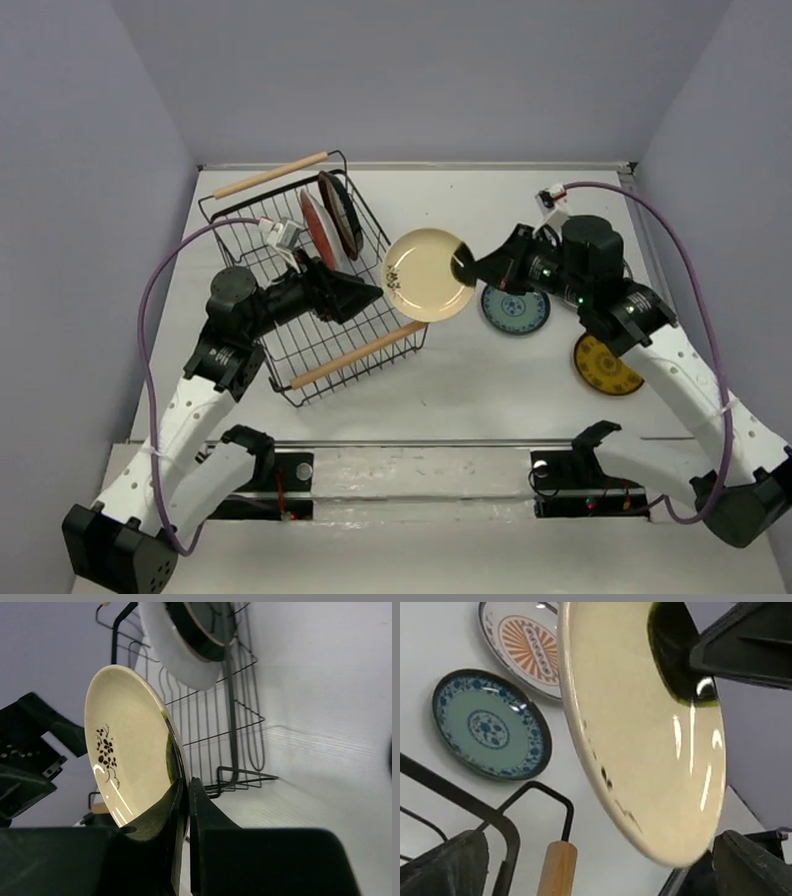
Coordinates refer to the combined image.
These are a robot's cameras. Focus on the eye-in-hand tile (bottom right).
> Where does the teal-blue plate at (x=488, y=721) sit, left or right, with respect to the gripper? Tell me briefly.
Going by the photo, left.
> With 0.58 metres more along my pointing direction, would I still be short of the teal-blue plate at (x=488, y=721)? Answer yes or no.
no
